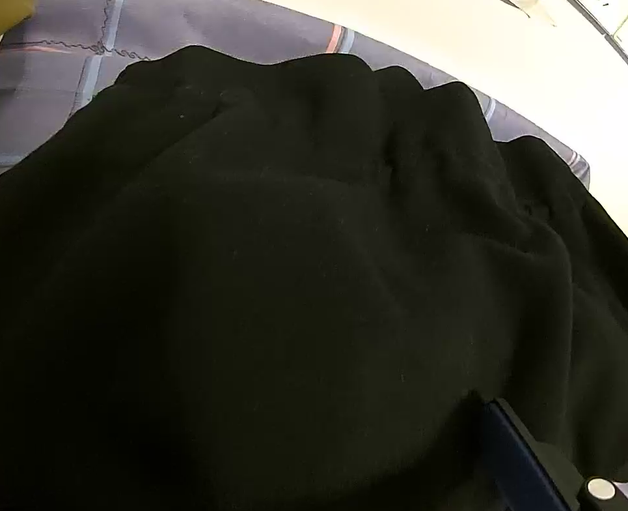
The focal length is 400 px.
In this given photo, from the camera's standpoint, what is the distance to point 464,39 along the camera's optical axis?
30.8 cm

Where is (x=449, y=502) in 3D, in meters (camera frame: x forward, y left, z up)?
(0.092, -0.038, -0.068)

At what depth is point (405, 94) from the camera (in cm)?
21.1

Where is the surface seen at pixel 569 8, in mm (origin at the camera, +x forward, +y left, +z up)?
(270, -236, 244)

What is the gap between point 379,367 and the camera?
0.320 ft

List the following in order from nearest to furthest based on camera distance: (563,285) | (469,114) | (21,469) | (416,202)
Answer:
(21,469) < (563,285) < (416,202) < (469,114)

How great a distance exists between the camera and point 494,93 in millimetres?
359

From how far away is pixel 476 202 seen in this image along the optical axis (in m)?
0.160

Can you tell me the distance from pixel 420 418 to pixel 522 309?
6.1 cm

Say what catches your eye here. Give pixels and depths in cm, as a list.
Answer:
- black garment [275, 253]: 10.3 cm

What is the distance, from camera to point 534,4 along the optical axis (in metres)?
0.271

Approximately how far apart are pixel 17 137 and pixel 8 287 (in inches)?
3.95

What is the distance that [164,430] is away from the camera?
0.256 feet

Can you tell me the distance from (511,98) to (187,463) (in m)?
0.430

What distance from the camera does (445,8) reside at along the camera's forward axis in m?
0.284

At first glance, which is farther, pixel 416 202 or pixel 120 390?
pixel 416 202

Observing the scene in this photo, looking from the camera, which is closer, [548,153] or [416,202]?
[416,202]

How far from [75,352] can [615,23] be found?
494 mm
